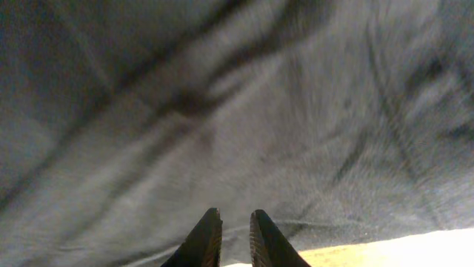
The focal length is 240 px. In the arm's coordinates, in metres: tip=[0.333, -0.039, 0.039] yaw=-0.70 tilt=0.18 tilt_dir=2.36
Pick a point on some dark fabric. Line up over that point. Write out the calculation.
Dark fabric: at (284, 107)
Spot straight below the gripper: (250, 160)
Gap right in the picture ≈ 0.016 m
Gap up in the picture ≈ 0.033 m
Picture right, in the arm's axes = (cos(yaw), sin(yaw)) = (cos(-0.70), sin(-0.70)) = (0.765, -0.644)
Picture up, in the arm's axes = (-sin(yaw), cos(yaw)) = (0.644, 0.765)
Move = gap right × picture right + gap up × picture up = 0.016 × (0.765, -0.644) + 0.033 × (0.644, 0.765) = (0.033, 0.015) m
Target = tip + move = (0.333, -0.039) + (0.033, 0.015) = (0.366, -0.024) m
Length of the move = √(0.033² + 0.015²) = 0.036 m
Lined up to begin with (within 0.02 m)? 0.036 ≥ 0.02, so no
